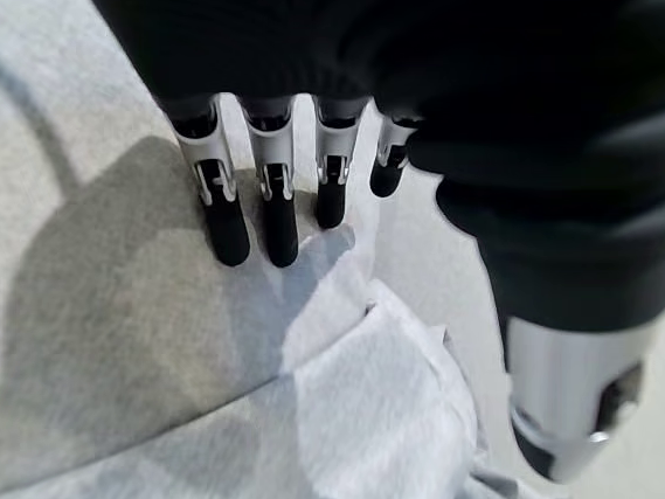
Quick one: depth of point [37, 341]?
Roughly 0.099 meters
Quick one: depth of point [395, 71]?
Roughly 0.065 meters
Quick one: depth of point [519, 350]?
Roughly 0.075 meters
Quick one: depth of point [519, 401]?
Roughly 0.080 meters
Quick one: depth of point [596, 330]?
Roughly 0.062 meters
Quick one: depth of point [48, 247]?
Roughly 0.108 meters
